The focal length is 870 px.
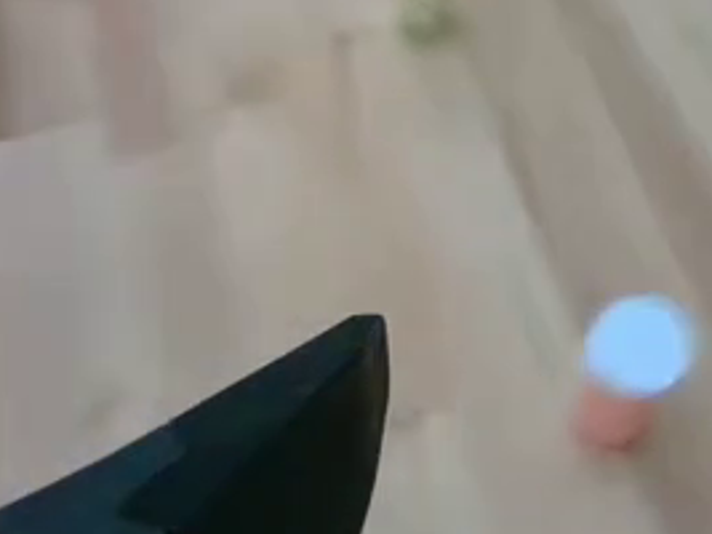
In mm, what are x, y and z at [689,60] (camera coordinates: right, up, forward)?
(132, 82, 323)

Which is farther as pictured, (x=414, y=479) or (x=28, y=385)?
(x=28, y=385)

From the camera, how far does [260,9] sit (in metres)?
0.356

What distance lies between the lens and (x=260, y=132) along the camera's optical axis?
32.8 cm

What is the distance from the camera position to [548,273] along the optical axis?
289 mm

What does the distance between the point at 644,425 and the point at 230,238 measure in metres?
0.151

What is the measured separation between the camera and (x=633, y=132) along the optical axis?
311 millimetres

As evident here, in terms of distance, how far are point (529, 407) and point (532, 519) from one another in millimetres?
34

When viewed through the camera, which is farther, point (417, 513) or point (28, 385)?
point (28, 385)

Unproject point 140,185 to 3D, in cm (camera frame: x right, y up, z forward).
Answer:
(-7.3, 2.9, 32.3)

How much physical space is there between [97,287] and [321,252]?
7.2 cm

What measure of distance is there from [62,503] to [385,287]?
0.227 m

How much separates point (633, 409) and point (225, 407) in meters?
0.171

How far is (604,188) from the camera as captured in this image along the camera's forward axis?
30.1 cm

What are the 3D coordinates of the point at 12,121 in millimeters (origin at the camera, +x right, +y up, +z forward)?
(-121, 53, 341)

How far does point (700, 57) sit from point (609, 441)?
0.164m

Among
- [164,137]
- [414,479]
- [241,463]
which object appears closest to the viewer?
[241,463]

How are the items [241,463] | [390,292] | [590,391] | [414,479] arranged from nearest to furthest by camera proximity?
[241,463]
[590,391]
[414,479]
[390,292]

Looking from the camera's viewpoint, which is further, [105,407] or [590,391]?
[105,407]

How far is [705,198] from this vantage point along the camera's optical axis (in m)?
0.295

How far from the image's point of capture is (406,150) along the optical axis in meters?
0.318

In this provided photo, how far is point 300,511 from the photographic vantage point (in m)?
0.084

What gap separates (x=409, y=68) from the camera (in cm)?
33.5
